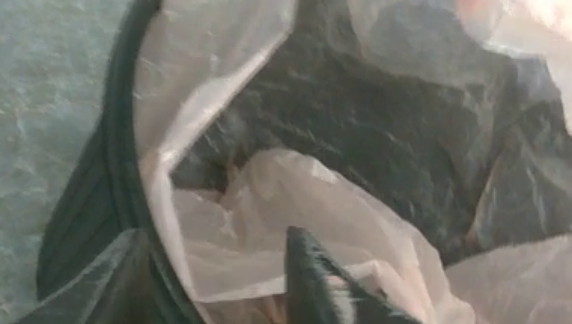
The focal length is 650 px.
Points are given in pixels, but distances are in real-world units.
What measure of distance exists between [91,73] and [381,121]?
0.863 ft

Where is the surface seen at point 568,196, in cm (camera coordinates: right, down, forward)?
(12.3, 1.5, 29.9)

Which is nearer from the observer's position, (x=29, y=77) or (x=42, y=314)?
(x=42, y=314)

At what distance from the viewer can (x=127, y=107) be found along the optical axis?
0.204m

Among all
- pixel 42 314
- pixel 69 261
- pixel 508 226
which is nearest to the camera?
pixel 42 314

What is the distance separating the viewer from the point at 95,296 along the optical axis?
9.9 cm

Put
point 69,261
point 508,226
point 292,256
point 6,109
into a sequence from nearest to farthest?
point 292,256
point 508,226
point 69,261
point 6,109

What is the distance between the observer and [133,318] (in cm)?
11.5

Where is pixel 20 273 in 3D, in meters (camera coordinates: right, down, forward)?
(-0.179, 0.075, 0.421)

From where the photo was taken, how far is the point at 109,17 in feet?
1.719

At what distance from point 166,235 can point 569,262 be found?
182 millimetres

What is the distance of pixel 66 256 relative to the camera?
0.351m

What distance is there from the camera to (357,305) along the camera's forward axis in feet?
0.322

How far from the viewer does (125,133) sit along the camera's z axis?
201 millimetres

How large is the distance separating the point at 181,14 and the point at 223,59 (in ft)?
0.071

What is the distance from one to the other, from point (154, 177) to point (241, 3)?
0.068 meters

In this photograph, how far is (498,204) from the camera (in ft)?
1.065

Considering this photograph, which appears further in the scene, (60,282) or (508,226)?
(60,282)

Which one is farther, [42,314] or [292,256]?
[292,256]

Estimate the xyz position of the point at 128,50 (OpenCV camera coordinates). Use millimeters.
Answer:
(-52, -37, 211)

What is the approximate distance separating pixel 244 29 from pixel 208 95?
2.9cm

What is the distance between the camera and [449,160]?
0.336m

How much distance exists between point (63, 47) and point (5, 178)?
119 millimetres
